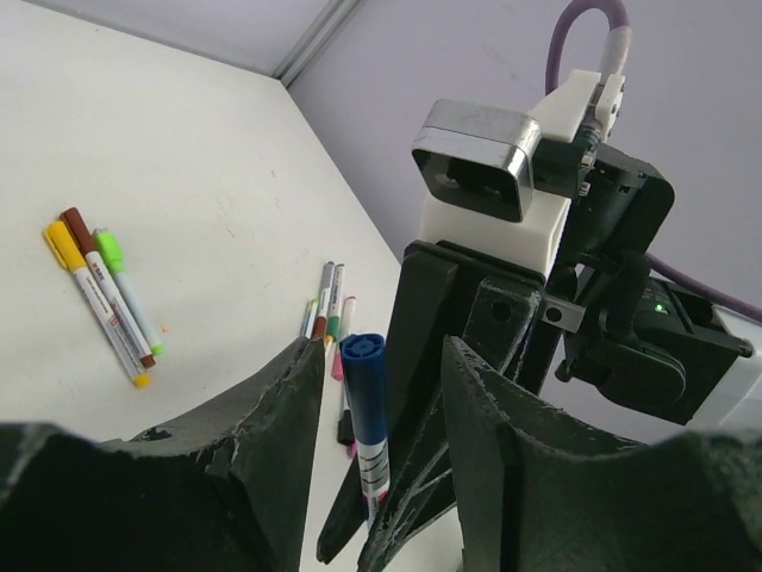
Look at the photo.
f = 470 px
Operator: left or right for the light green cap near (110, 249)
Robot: For the light green cap near (110, 249), it's left.
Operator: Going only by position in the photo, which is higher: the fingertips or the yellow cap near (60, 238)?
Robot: In the photo, the yellow cap near (60, 238) appears higher than the fingertips.
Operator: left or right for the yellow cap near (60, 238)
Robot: For the yellow cap near (60, 238), it's left.
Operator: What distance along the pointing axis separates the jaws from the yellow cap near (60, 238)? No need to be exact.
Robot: Around 16 cm to go.
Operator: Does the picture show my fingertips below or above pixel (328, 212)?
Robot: In the picture, the fingertips are below pixel (328, 212).
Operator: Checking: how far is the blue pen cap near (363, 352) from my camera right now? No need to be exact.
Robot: 12 cm from the camera.
